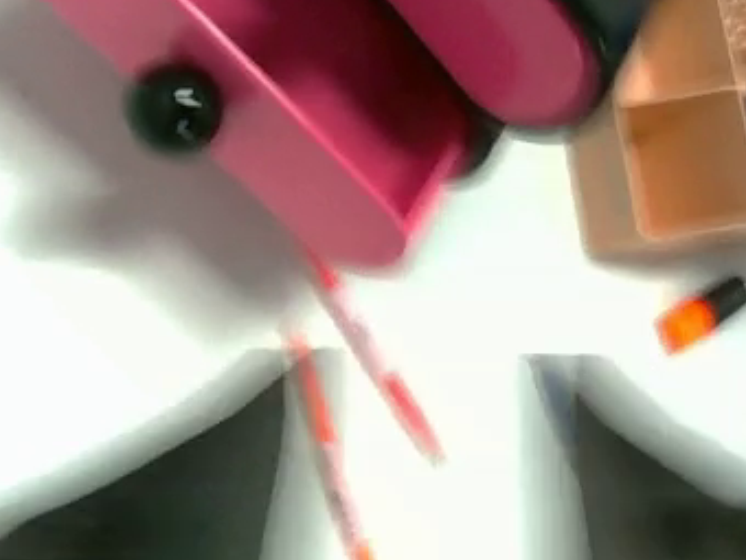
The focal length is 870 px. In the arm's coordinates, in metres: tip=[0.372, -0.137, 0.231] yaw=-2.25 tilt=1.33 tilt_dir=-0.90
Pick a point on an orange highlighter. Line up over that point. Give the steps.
Orange highlighter: pixel (696, 315)
Where the gripper would land: (53, 483)
Gap right in the picture: about 0.372 m
Gap up in the picture: about 0.136 m
Picture right, in the arm's axes = (cos(yaw), sin(yaw)) = (cos(-2.25), sin(-2.25)) = (-0.628, -0.778)
Picture up, in the arm's axes = (-sin(yaw), cos(yaw)) = (0.778, -0.628)
Move = gap right * picture right + gap up * picture up = 0.372 * (-0.628, -0.778) + 0.136 * (0.778, -0.628) = (-0.128, -0.375) m
New position = tip + move = (0.372, -0.137) + (-0.128, -0.375) = (0.244, -0.512) m
Distance to move = sqrt((-0.128)^2 + (-0.375)^2) = 0.396 m
Already lined up (within 0.02 m)? 0.396 >= 0.02, so no
